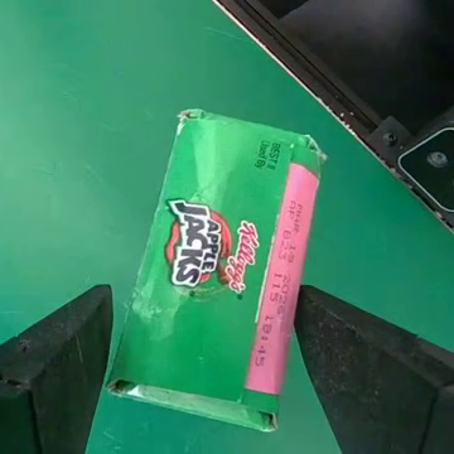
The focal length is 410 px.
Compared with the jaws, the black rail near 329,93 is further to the right in the image.
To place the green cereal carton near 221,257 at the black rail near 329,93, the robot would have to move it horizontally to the right in the image.
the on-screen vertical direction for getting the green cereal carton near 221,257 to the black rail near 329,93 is up
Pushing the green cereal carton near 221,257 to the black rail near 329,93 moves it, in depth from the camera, farther
